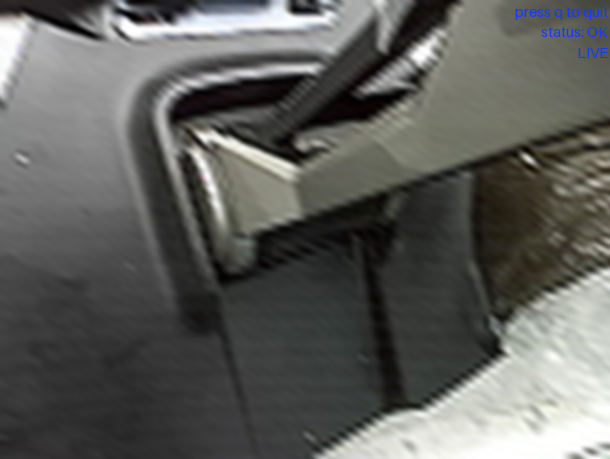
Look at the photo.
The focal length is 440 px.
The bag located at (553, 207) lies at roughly 42 cm from the camera.
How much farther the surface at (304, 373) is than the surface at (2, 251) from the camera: 12 cm.
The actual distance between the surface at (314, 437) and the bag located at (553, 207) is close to 36 cm.
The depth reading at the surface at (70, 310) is 40 cm.
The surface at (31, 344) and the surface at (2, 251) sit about 9 cm from each other.
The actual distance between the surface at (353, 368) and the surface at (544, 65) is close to 47 cm.
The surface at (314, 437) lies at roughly 51 cm from the camera.
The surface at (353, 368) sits 55 cm from the camera.
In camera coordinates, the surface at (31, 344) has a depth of 39 cm.
